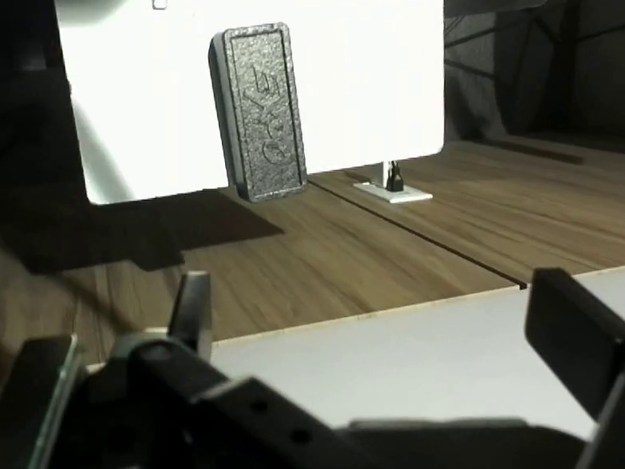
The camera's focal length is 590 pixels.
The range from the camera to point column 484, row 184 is 107.5 centimeters.
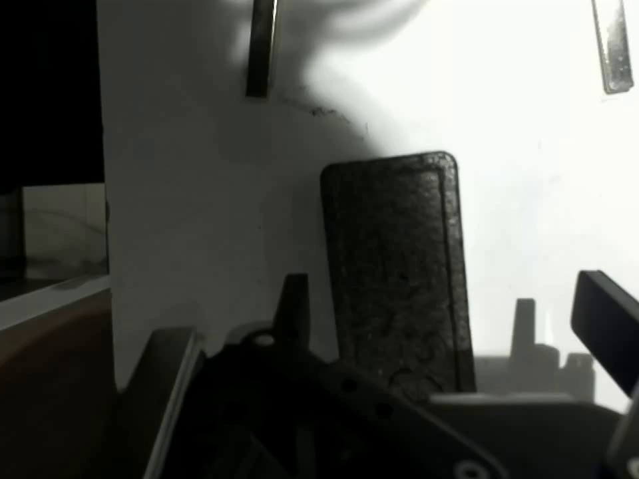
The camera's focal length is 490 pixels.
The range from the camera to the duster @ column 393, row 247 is 18.6 centimeters.
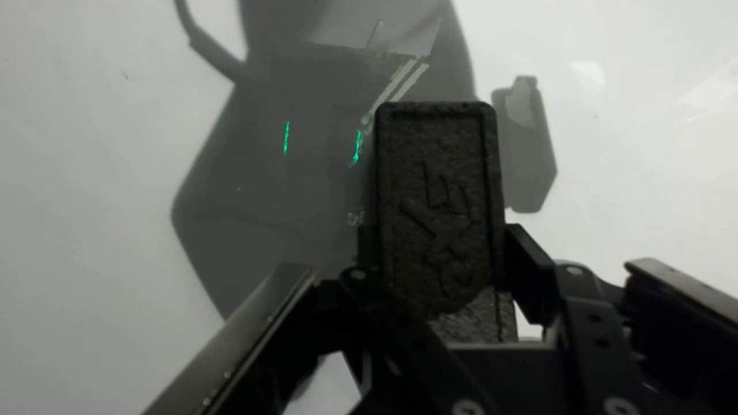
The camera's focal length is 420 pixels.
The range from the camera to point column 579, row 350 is 8.6 centimeters.
